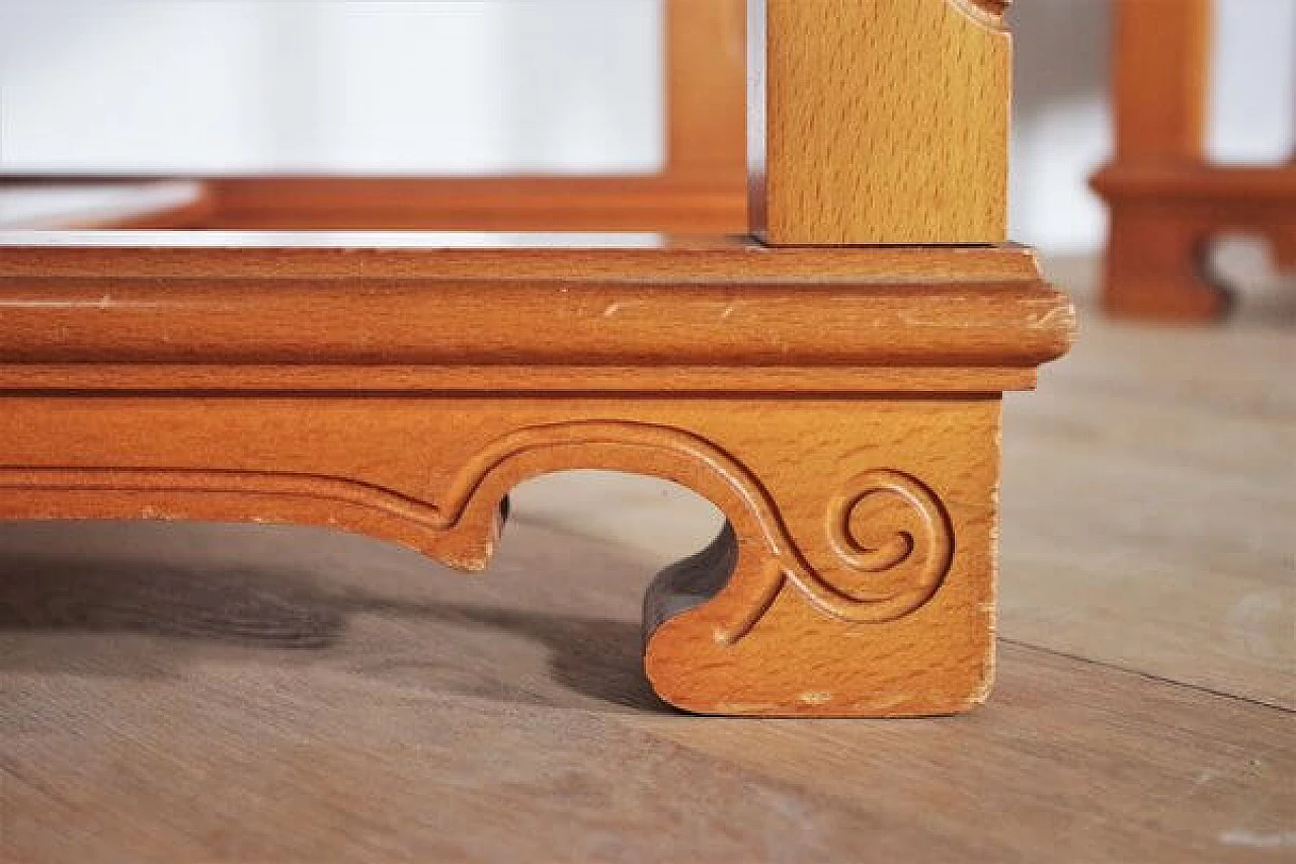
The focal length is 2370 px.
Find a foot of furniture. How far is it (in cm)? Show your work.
Position in the image: (1160, 267)
Edges: (1111, 218), (1217, 319)
Apparent size = sqrt((1217 - 1111)**2 + (319 - 218)**2) = 146 px
Physical size ~ 8.2 cm
Distance from the camera = focal length * physical size / apparent size = 2370 * 8.2 / 146 = 133.1 cm
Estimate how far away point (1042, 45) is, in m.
1.738
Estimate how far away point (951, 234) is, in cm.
62.5
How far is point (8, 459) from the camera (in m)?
0.637
